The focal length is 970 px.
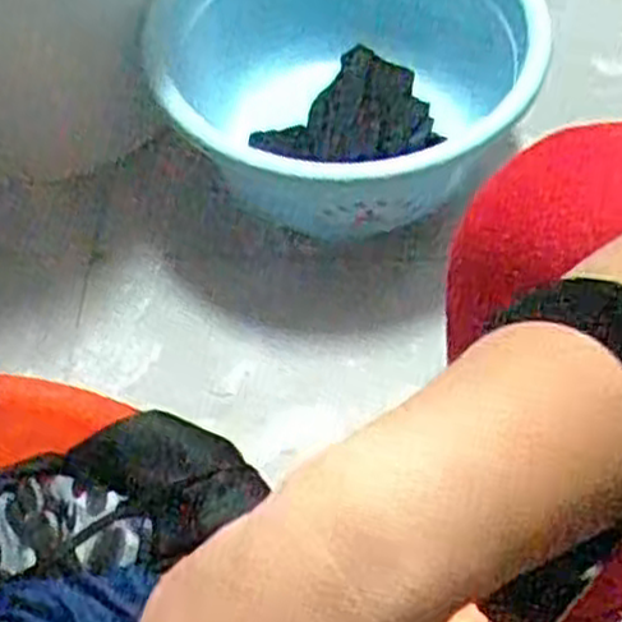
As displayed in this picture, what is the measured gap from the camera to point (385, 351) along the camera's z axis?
0.846 meters

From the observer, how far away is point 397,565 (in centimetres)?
22.2

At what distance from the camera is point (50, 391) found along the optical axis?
26.43 inches

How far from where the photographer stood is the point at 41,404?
2.186 feet

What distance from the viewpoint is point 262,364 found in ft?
2.847

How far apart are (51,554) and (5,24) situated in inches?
20.68

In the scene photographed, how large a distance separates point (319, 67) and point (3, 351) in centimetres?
45.4

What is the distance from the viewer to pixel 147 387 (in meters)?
0.870

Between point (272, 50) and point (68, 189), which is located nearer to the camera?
point (68, 189)

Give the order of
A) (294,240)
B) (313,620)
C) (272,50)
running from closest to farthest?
(313,620) < (294,240) < (272,50)

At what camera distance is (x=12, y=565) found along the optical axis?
1.846ft

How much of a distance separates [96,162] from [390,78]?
0.314 metres

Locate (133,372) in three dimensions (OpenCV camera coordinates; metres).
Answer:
(-0.159, 0.055, 0.870)

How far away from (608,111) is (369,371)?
583mm

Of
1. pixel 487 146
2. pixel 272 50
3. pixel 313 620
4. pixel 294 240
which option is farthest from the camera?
pixel 272 50

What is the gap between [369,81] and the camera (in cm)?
104.3

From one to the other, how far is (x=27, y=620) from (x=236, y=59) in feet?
2.332

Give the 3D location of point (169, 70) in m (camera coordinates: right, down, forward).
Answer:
(-0.154, -0.260, 1.085)

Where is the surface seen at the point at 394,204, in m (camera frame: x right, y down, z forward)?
(0.075, -0.094, 0.874)

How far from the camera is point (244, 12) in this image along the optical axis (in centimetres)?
103.2

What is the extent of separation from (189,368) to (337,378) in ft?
0.444

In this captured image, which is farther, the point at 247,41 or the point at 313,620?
the point at 247,41

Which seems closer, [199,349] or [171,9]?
[199,349]
